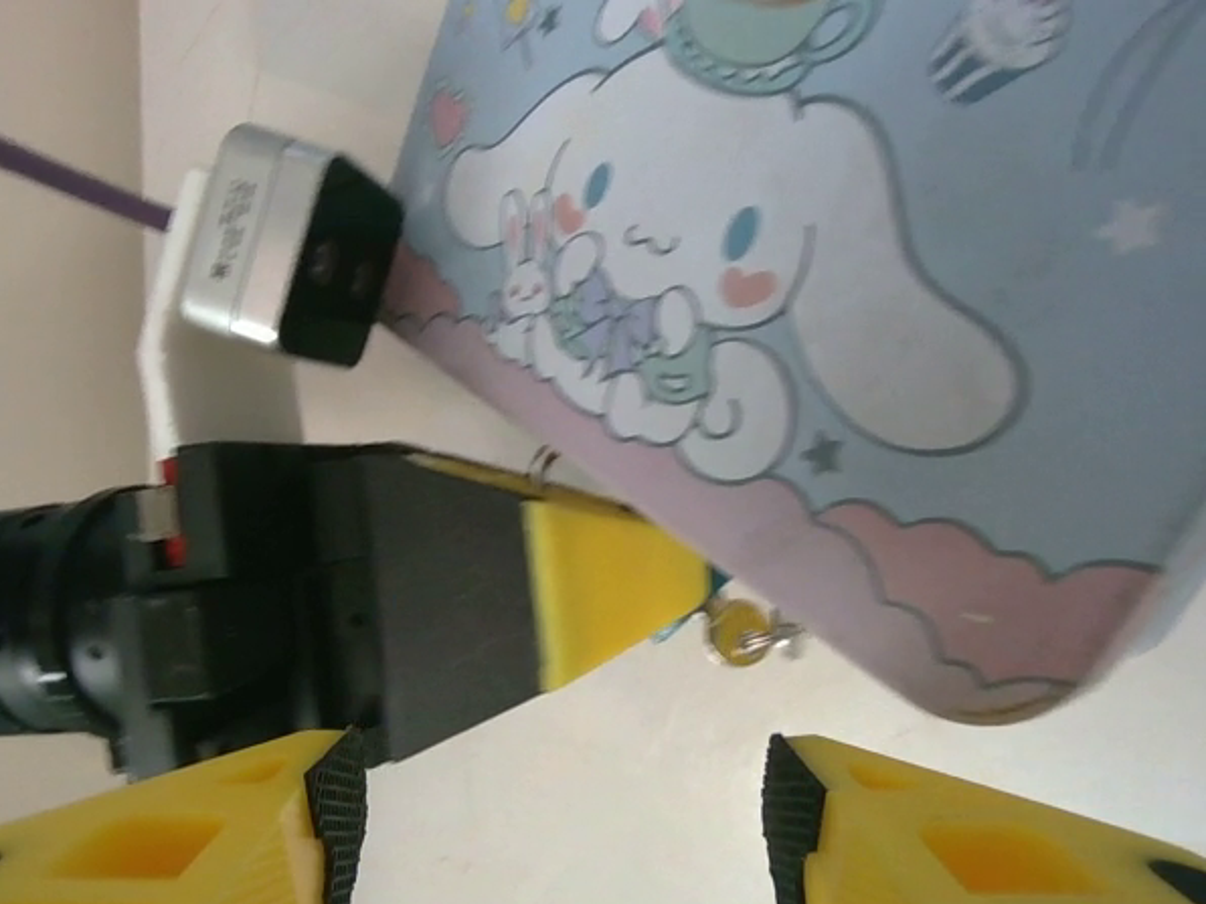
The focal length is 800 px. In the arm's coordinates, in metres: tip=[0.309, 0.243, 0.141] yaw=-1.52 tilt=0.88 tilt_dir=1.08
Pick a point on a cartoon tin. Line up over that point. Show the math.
Cartoon tin: pixel (800, 304)
Going straight down, the gripper lands at: (735, 703)
Gap right in the picture ≈ 0.009 m
Gap up in the picture ≈ 0.058 m
Picture right, in the arm's axes = (cos(yaw), sin(yaw)) = (cos(-1.52), sin(-1.52)) = (0.051, -0.999)
Picture up, in the arm's axes = (-sin(yaw), cos(yaw)) = (0.999, 0.051)
Move = gap right × picture right + gap up × picture up = 0.009 × (0.051, -0.999) + 0.058 × (0.999, 0.051) = (0.058, -0.006) m
Goal = tip + move = (0.309, 0.243) + (0.058, -0.006) = (0.367, 0.237) m
Distance to move = √(0.058² + (-0.006)²) = 0.058 m
Lined up before the move (within 0.02 m)? 0.058 ≥ 0.02, so no
